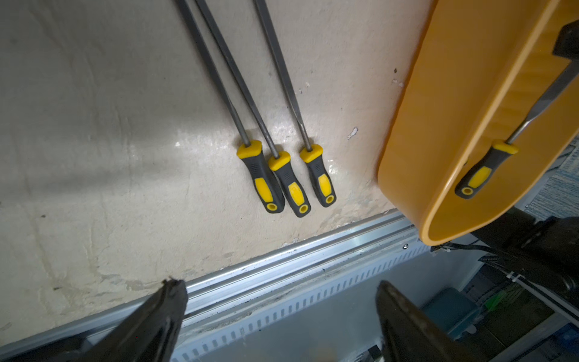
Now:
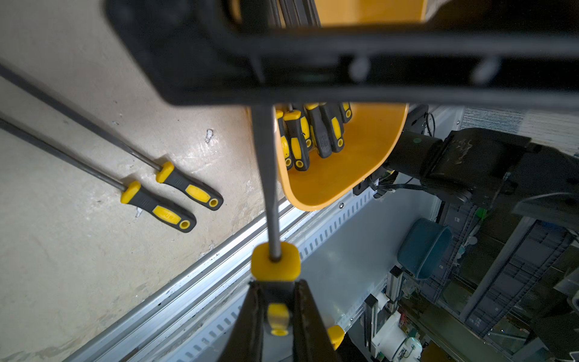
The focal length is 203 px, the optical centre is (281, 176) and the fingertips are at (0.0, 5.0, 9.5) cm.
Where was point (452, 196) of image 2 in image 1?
[557, 275]
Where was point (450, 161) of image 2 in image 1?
[559, 239]
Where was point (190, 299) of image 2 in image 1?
[254, 283]
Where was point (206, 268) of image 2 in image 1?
[280, 259]
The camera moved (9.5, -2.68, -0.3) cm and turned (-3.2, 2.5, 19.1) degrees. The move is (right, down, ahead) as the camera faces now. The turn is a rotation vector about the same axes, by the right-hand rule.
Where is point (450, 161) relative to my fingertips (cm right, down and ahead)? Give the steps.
Same point in image 1: (559, 239)
Lens distortion: small
Without the rotation = (559, 239) rotated by (3.2, -2.5, -19.1) degrees = (537, 137)
Disparity in x = 537 - 450 = 87 px
Pixels from centre = 537 - 281 = 256 px
Depth = (focal length * move right - pixels from centre * move ahead) / disparity = (203 * 9.5 - 256 * (-0.3)) / 87 = (1928.5 - (-76.8)) / 87 = 2005.3 / 87 = 23.0 cm
Right of the camera ~ 19.3 cm
Down from the camera ~ -1.6 cm
From the fingertips = (right, down, depth) - fingertips = (19.3, -1.6, 23.0) - (0.0, 5.0, 9.5) = (19.3, -6.6, 13.5) cm
Would the fingertips close on that exact spot? no
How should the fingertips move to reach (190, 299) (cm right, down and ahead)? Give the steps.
Same point in image 1: (254, 283)
Lens distortion: small
Without the rotation = (254, 283) rotated by (3.2, -2.5, -19.1) degrees = (280, 274)
Disparity in x = 280 - 190 = 90 px
Pixels from centre = 280 - 281 = -1 px
Depth = (focal length * move right - pixels from centre * move ahead) / disparity = (203 * 9.5 - (-1) * (-0.3)) / 90 = (1928.5 - 0.3) / 90 = 1928.2 / 90 = 21.4 cm
Right of the camera ~ -9.6 cm
Down from the camera ~ 12.2 cm
From the fingertips = (right, down, depth) - fingertips = (-9.6, 12.2, 21.4) - (0.0, 5.0, 9.5) = (-9.6, 7.2, 11.9) cm
Would the fingertips close on that exact spot? no
